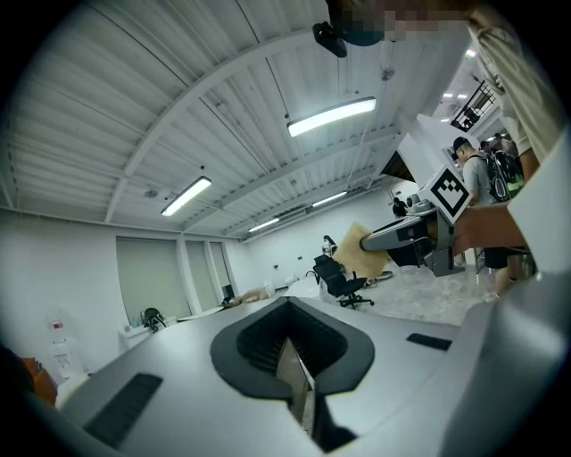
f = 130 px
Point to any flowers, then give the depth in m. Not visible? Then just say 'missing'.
missing
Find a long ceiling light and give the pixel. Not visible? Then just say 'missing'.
(332, 117)
